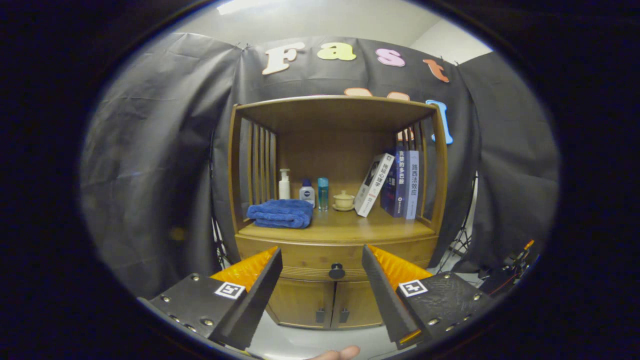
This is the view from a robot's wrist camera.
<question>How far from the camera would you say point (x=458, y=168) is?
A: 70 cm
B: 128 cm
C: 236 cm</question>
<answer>A</answer>
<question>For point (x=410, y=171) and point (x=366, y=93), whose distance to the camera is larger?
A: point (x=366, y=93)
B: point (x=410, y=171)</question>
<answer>A</answer>
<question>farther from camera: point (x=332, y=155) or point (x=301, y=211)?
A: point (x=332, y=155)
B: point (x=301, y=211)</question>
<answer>A</answer>
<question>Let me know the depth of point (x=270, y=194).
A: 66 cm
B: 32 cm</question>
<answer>A</answer>
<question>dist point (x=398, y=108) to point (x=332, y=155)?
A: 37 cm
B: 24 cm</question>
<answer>A</answer>
